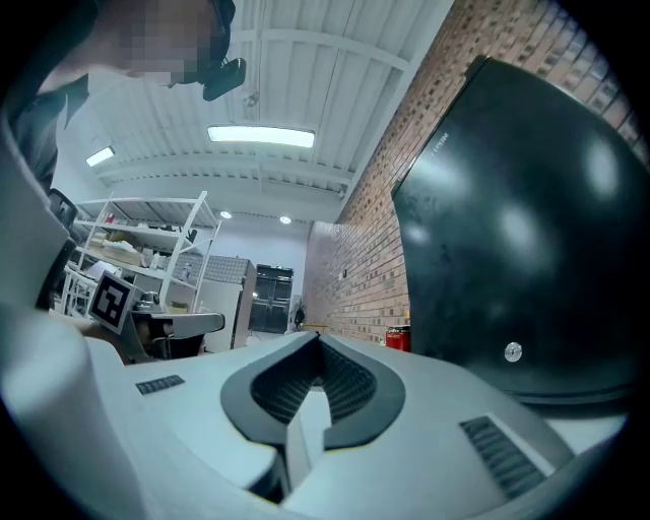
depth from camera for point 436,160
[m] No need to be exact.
0.22
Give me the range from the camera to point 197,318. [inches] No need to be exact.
6
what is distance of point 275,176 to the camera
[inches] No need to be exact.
88
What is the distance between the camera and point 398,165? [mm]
963
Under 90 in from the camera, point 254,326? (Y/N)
N.
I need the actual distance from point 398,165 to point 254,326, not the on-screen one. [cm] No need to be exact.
633
